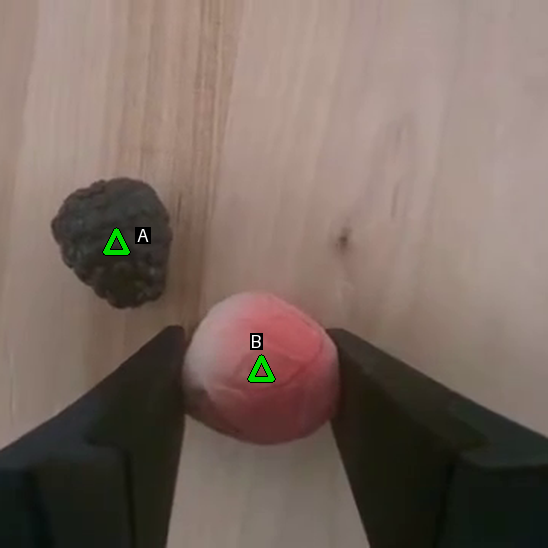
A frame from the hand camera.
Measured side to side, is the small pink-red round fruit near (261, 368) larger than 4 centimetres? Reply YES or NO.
NO
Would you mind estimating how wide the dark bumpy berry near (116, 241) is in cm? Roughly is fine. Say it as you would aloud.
two centimetres
